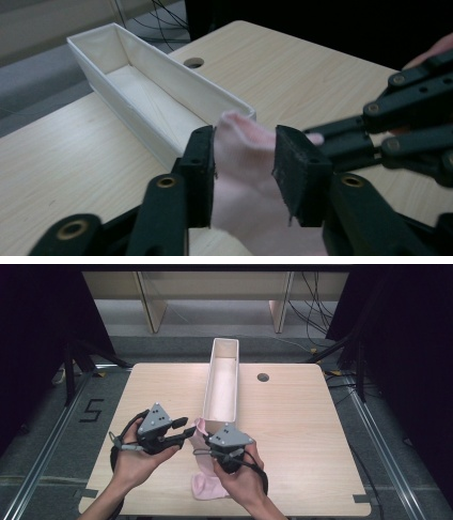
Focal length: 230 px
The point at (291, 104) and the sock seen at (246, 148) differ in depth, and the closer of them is the sock seen at (246, 148).
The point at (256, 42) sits 23.3 inches from the camera.
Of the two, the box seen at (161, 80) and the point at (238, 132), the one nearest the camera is the point at (238, 132).
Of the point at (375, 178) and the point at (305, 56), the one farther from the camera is the point at (305, 56).
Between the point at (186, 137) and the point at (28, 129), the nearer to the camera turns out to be the point at (186, 137).
